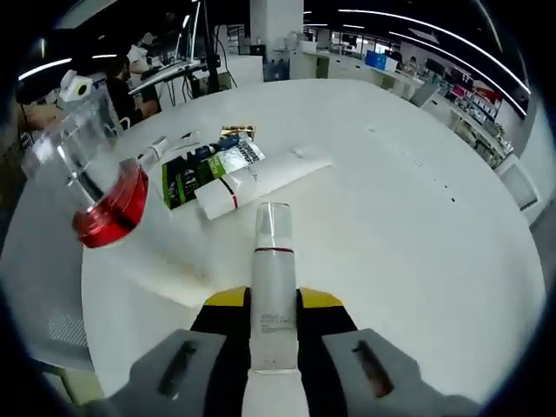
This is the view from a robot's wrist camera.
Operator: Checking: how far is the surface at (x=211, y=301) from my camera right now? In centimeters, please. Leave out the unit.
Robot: 8.7
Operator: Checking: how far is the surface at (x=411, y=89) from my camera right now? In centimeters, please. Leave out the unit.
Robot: 176.4
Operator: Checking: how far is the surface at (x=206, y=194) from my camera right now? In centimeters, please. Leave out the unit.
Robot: 18.5
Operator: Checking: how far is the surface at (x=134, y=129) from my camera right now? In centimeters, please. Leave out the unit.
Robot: 42.2
